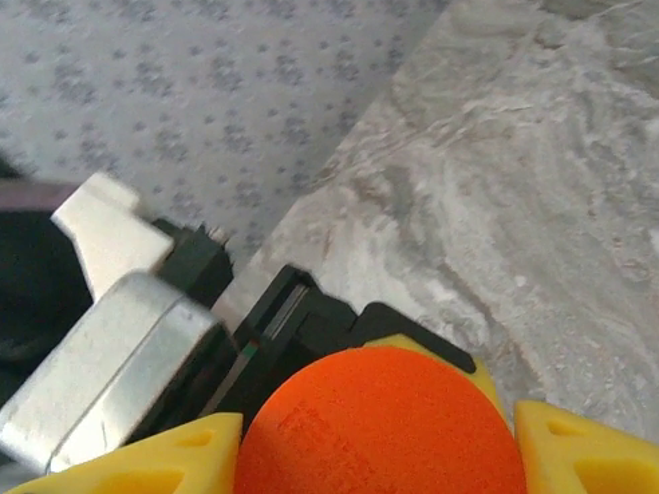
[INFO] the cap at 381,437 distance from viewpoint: 8.3 cm
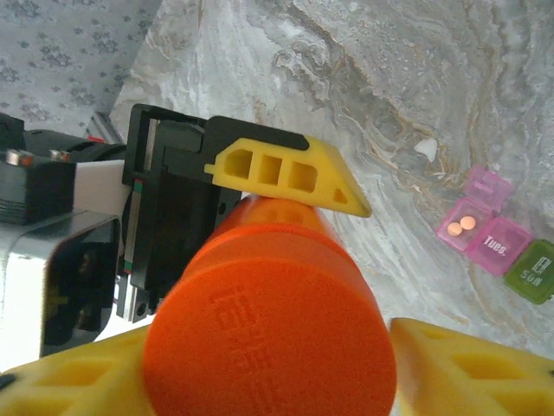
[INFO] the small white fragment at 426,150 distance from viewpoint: 30.8 cm
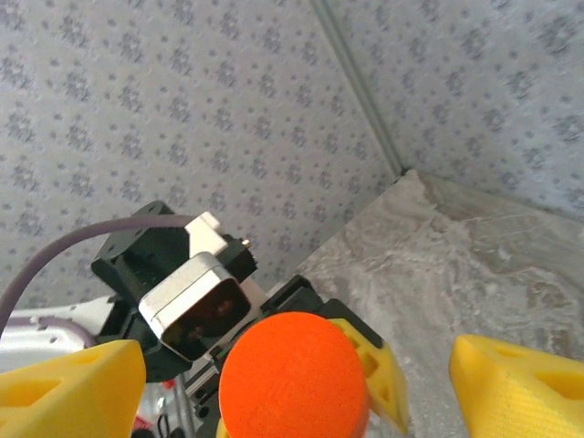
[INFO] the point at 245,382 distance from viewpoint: 11.8 cm
